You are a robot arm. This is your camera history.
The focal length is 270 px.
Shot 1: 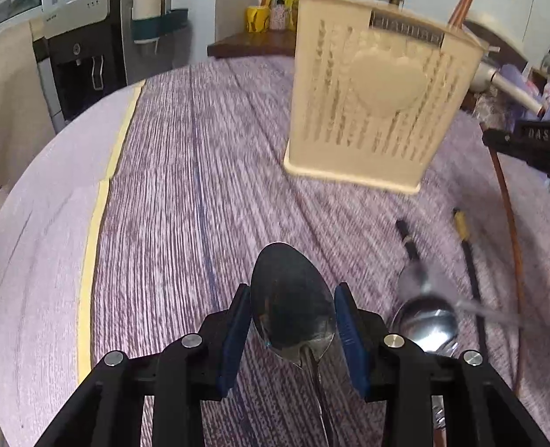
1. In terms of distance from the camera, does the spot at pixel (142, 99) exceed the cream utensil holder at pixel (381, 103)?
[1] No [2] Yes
[2]
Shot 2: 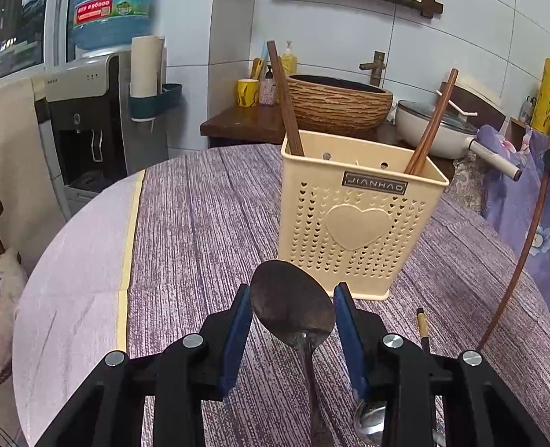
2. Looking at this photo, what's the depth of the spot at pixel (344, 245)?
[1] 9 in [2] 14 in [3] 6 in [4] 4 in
[1]
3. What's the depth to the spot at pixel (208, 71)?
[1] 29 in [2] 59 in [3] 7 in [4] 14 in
[1]
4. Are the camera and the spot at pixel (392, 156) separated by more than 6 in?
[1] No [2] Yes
[2]
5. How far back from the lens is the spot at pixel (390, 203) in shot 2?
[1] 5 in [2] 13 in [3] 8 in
[3]
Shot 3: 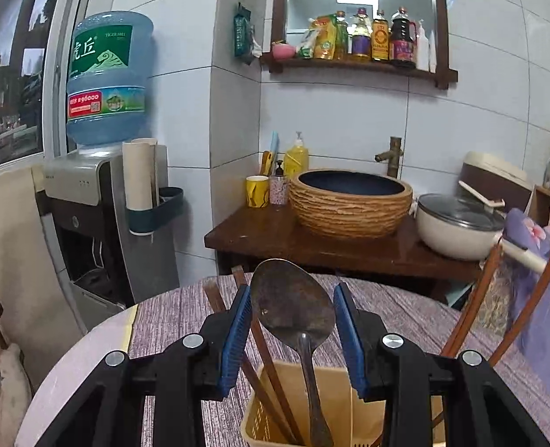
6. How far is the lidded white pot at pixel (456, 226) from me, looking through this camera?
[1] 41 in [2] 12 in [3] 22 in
[3]
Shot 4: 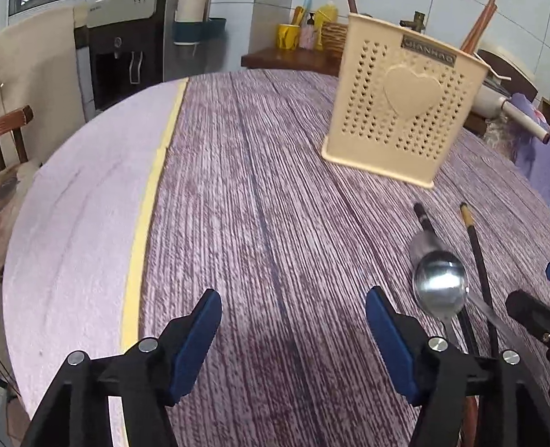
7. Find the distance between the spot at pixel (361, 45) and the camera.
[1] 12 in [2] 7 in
[2]
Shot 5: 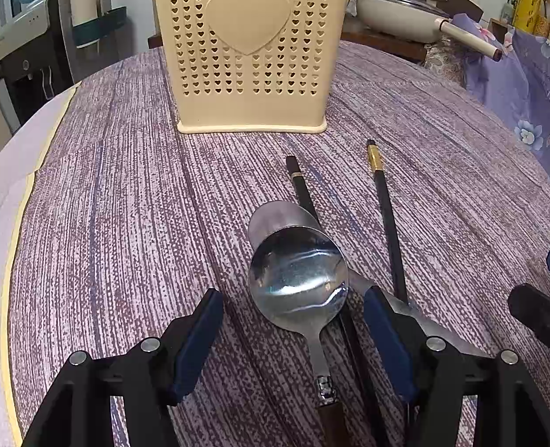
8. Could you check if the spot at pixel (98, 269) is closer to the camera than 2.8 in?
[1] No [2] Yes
[1]
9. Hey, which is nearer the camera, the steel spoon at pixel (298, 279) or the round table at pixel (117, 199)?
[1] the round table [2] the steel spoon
[2]
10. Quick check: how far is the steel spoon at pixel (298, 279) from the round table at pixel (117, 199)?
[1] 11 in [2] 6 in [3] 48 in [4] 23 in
[2]
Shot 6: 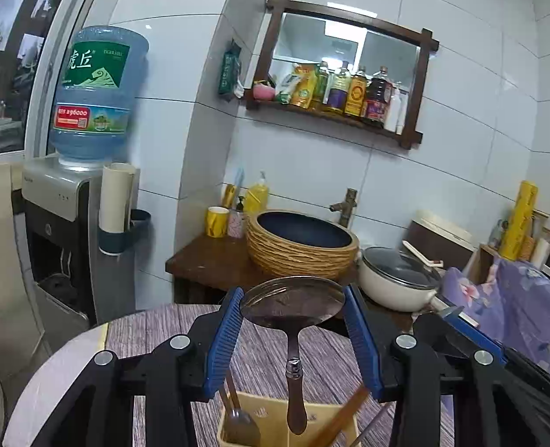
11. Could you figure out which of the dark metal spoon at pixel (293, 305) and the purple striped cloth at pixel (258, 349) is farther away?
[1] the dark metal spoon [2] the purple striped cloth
[2]
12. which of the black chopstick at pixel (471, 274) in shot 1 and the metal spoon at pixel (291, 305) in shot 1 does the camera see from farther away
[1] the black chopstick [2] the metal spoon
[1]
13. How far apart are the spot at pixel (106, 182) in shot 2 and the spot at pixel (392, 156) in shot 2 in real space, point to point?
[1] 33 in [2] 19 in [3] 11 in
[1]
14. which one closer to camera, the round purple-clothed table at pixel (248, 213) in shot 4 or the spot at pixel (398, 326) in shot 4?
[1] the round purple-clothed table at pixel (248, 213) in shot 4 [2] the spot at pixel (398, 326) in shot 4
[2]
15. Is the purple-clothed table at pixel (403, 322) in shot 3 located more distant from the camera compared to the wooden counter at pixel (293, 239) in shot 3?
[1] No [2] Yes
[1]
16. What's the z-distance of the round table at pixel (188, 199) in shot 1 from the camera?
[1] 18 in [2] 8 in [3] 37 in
[2]
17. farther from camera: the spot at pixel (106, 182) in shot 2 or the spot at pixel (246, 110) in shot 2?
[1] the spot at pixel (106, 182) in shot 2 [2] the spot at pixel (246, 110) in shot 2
[2]
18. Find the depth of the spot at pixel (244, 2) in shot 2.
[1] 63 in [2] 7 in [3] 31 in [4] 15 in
[3]
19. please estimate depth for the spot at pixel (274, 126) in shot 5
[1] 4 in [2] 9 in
[2]
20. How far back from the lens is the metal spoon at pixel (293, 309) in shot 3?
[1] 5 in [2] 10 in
[1]
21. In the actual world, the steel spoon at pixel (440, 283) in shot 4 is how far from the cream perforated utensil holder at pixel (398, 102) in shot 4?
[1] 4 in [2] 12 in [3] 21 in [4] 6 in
[4]
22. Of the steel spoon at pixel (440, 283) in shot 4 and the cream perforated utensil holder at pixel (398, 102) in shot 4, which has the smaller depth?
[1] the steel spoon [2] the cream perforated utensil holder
[1]
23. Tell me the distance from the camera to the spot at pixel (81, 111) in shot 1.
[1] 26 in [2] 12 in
[1]
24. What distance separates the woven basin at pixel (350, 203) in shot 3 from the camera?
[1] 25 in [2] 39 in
[1]
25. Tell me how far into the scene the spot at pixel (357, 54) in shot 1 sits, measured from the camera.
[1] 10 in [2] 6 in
[2]
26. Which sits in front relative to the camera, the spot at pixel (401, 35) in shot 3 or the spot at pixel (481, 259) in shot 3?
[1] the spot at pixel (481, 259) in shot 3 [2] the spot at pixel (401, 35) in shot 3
[1]
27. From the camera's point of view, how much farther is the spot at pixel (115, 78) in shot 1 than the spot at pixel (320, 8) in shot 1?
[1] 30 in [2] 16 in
[2]
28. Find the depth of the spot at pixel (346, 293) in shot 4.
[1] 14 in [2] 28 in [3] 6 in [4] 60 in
[3]
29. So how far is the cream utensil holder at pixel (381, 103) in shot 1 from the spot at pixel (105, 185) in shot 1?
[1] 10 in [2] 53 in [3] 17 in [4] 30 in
[1]
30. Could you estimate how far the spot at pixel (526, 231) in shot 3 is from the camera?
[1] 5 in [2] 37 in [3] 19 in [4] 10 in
[3]
